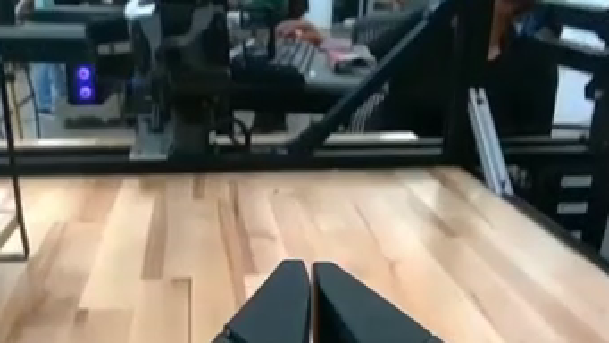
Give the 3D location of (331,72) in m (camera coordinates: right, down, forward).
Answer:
(0.045, -0.176, 1.045)

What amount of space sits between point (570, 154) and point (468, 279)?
49.3 cm

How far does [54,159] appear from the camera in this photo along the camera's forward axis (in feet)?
2.020

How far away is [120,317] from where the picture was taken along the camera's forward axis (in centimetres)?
34.6

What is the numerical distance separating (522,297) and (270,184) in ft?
0.787

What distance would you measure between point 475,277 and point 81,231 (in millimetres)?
297

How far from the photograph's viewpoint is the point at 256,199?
50.6 cm

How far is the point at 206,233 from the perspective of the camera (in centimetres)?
44.7

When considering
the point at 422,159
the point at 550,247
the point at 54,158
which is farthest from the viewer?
the point at 422,159

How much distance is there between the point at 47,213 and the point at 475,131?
0.506 meters

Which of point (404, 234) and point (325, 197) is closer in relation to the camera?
point (404, 234)

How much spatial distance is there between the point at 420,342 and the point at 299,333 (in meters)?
0.015

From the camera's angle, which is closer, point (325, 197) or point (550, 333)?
point (550, 333)

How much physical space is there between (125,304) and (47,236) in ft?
0.392

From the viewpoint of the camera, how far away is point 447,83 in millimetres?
796

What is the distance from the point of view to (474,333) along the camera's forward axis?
351 millimetres

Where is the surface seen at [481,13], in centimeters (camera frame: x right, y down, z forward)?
(21.4, -19.3, 72.8)

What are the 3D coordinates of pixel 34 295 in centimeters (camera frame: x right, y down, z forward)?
(-17.6, 8.1, 36.2)

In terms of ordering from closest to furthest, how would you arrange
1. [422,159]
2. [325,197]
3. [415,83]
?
1. [325,197]
2. [422,159]
3. [415,83]

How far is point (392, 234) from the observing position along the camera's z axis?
45.8 centimetres

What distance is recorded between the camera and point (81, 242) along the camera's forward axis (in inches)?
16.82

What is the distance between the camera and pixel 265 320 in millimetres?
78

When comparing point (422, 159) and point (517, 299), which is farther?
point (422, 159)
